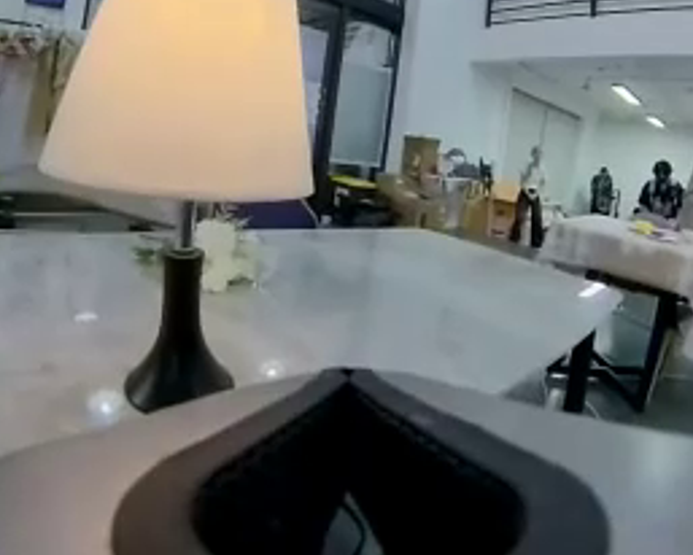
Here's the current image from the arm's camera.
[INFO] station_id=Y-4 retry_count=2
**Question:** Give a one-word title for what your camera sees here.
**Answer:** Workshop

**Question:** depth of the lamp at <182, 68>
Round it. Reply in plain English.
**Answer:** Looks like 0.2 metres.

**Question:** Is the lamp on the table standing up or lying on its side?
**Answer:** Standing upright

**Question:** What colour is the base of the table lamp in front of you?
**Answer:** The base of the table lamp is black.

**Question:** How far does pixel <327, 305> lie from the point of view of this shot? Round it. Reply in plain English.
**Answer:** 0.6 metres or so.

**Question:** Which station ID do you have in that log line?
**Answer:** The station ID in the log line is Y-4.

